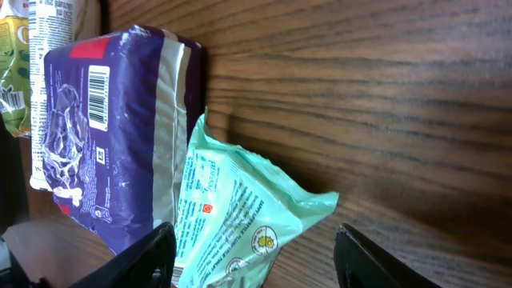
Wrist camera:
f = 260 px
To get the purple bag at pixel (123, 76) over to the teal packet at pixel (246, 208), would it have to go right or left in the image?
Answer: right
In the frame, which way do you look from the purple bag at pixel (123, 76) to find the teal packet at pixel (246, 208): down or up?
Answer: down
